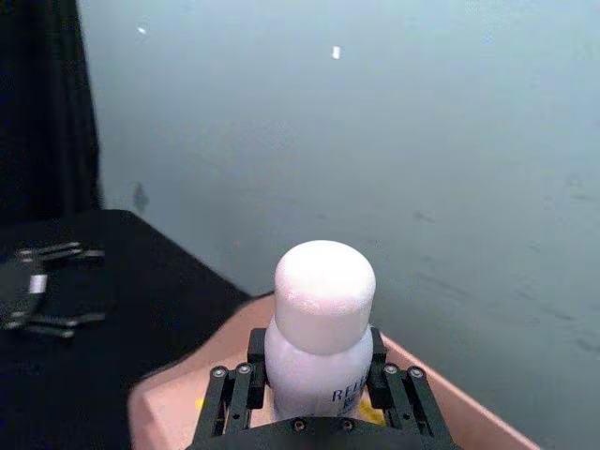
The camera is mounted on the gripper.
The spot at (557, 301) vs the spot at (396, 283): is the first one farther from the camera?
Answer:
no
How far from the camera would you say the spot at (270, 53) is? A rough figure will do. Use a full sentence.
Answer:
The scene depth at the spot at (270, 53) is 45 cm.
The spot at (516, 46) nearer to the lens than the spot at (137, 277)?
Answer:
yes
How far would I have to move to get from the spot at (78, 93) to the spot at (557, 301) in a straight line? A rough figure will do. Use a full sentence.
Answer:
A string stretched from the spot at (78, 93) to the spot at (557, 301) would measure 96 cm.
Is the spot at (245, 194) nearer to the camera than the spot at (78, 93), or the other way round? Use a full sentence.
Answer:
Of the two, the spot at (78, 93) and the spot at (245, 194), the one nearest the camera is the spot at (245, 194).
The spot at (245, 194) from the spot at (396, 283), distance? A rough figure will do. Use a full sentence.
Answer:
Measured point to point, the spot at (245, 194) and the spot at (396, 283) are 26 cm apart.
